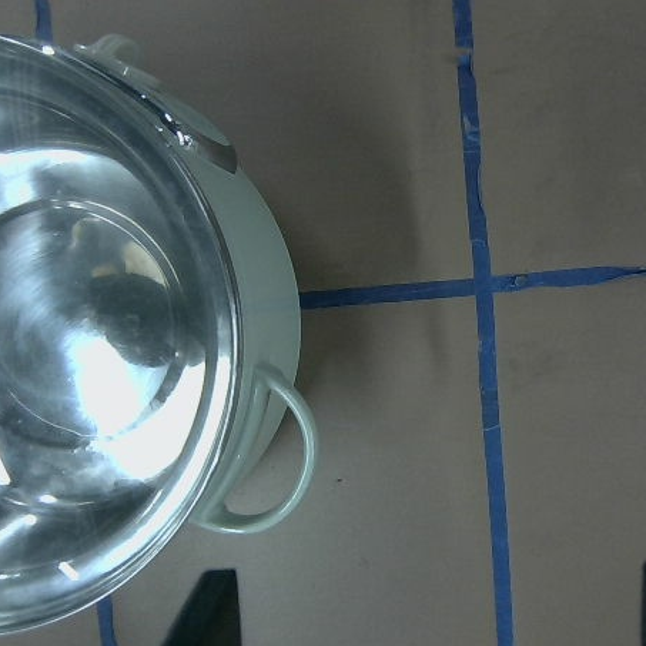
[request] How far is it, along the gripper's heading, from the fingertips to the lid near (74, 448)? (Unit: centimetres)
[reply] The approach-axis offset between the TCP and the lid near (74, 448) is 18.8 cm.
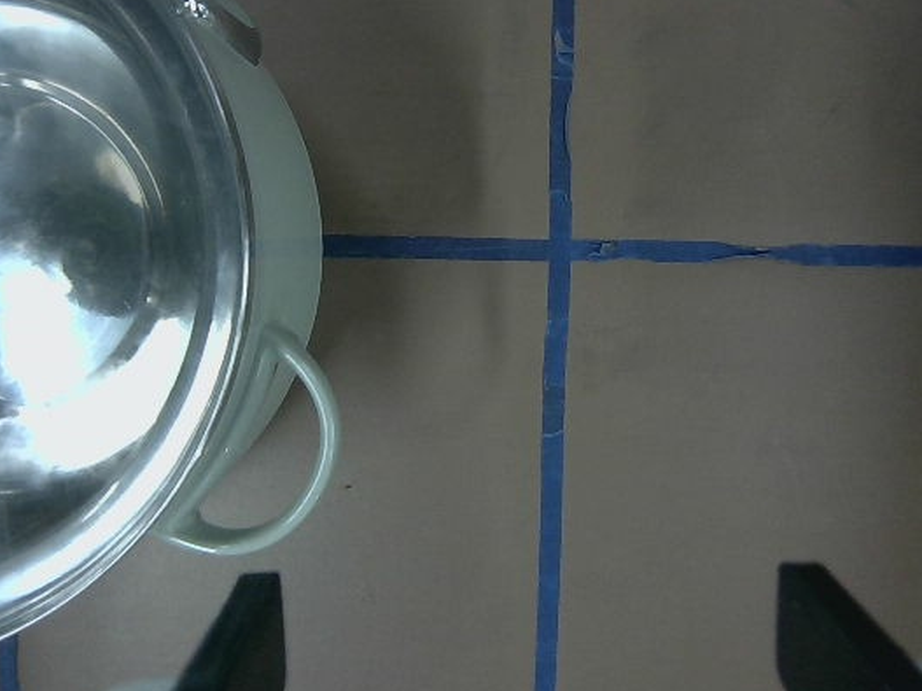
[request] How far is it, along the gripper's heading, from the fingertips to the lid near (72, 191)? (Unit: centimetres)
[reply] The approach-axis offset between the TCP and the lid near (72, 191) is 15.9 cm.
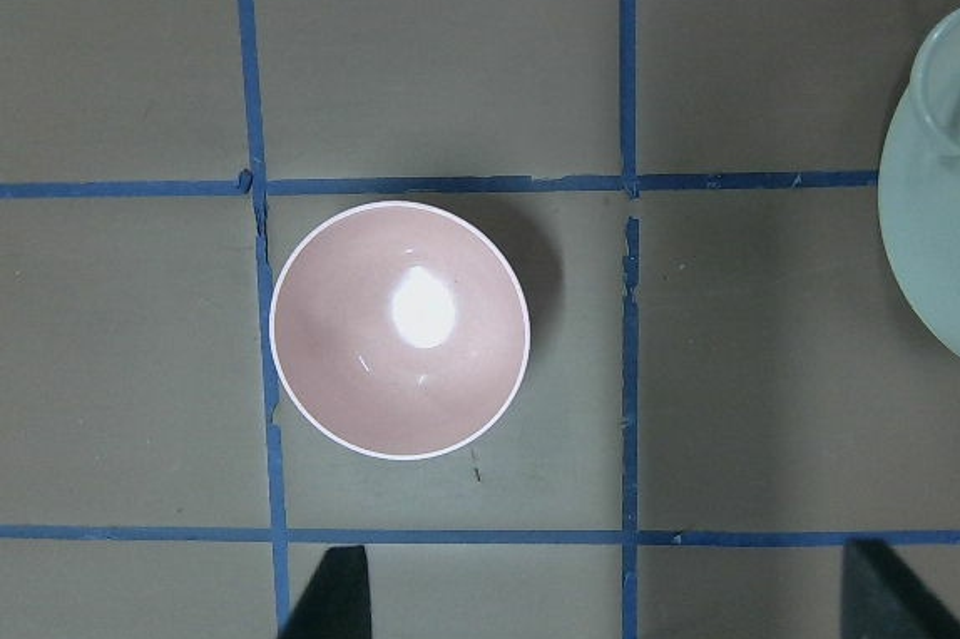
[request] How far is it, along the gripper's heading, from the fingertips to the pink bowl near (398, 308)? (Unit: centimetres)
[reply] The approach-axis offset between the TCP and the pink bowl near (398, 308) is 34.0 cm.
